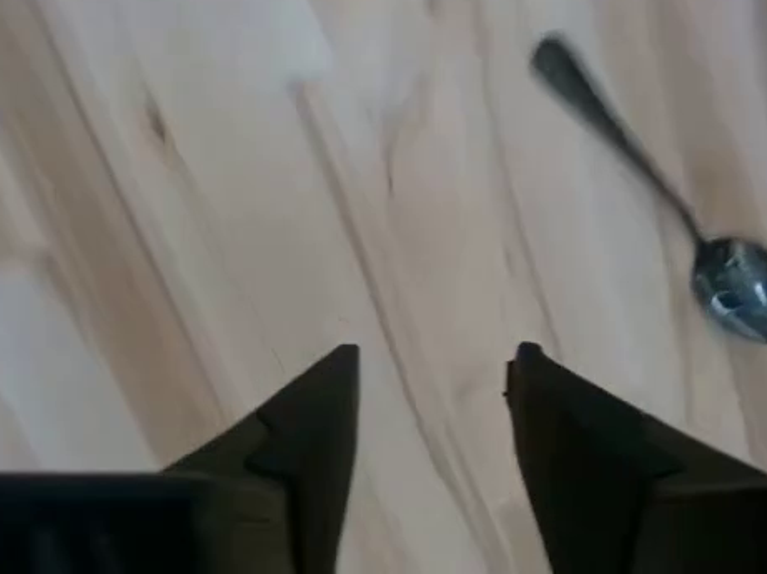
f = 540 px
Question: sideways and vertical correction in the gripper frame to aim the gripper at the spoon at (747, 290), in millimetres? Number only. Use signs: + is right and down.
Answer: +151, +32

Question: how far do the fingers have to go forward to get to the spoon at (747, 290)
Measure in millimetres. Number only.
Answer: 123

